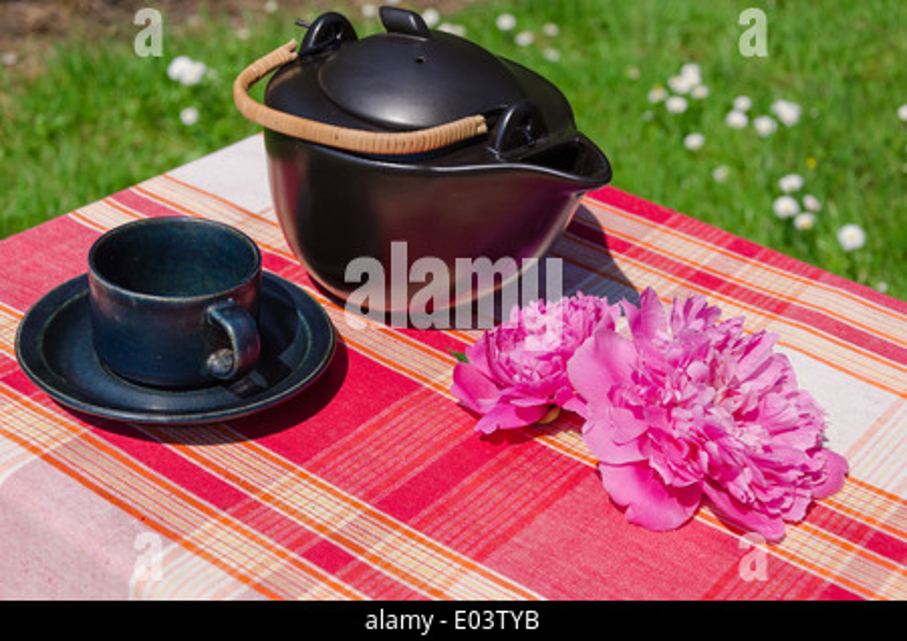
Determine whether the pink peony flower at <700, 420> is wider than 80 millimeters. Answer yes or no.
Yes

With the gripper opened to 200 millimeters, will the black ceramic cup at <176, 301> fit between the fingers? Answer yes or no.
Yes

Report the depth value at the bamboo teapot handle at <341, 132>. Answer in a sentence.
The camera is 825 millimeters from the bamboo teapot handle at <341, 132>.

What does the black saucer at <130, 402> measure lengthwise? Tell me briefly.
Roughly 155 millimeters at its longest.

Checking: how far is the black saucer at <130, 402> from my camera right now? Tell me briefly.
Roughly 812 millimeters from the viewpoint.

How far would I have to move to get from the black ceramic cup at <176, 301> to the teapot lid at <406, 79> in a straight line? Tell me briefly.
Somewhere around 167 millimeters.

